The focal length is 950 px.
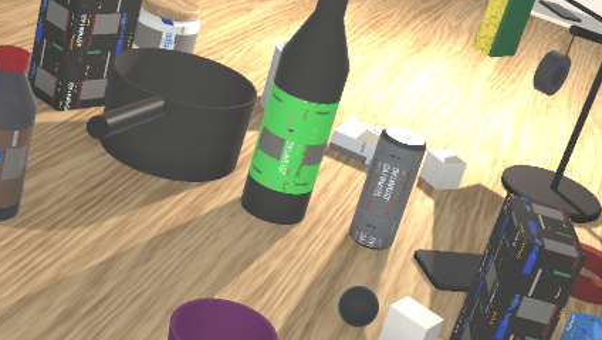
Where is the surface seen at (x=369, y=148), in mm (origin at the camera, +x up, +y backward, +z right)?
(29, -1282, 93)

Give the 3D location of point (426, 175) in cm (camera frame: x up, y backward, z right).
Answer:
(-0.8, -129.2, 17.2)

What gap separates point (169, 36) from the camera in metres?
1.29

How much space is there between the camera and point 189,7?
1308 millimetres

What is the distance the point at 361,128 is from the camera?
132.6cm

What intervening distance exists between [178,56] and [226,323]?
567 mm

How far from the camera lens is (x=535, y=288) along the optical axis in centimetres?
80.4

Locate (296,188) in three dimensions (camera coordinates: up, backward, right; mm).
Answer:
(-20, -1054, -5)

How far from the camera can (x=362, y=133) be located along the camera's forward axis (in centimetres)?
131.2

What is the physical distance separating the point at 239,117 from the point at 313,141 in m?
0.11

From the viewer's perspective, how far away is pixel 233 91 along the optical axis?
1200mm

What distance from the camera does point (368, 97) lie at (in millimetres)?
1542

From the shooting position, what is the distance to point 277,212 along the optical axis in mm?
1063

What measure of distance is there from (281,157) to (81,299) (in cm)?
28.1

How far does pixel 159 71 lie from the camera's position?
1207mm
